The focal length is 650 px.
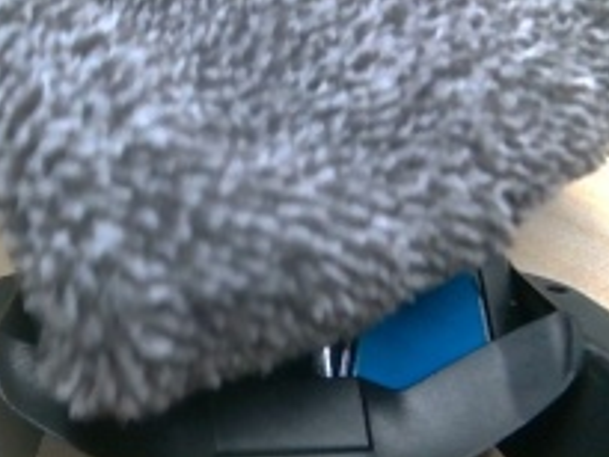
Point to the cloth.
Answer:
[245,114]

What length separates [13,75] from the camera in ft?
0.22

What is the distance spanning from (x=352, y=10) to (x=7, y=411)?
0.06m

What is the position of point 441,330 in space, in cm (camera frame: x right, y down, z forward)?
(1.4, 1.1, 7.1)

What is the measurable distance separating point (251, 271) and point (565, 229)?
0.09 metres

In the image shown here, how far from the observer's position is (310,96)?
0.218ft

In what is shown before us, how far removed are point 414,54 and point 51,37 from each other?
0.126ft

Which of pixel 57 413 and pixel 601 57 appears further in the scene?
pixel 601 57

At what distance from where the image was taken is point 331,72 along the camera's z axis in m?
0.07

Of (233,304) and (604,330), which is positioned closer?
(233,304)

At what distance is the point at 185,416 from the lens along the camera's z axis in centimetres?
5.9

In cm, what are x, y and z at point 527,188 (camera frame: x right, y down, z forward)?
(2.2, -0.4, 6.9)

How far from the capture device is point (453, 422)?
0.06 meters

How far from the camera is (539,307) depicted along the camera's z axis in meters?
0.09

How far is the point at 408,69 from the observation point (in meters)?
0.07

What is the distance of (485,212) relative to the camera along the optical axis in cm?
6.6
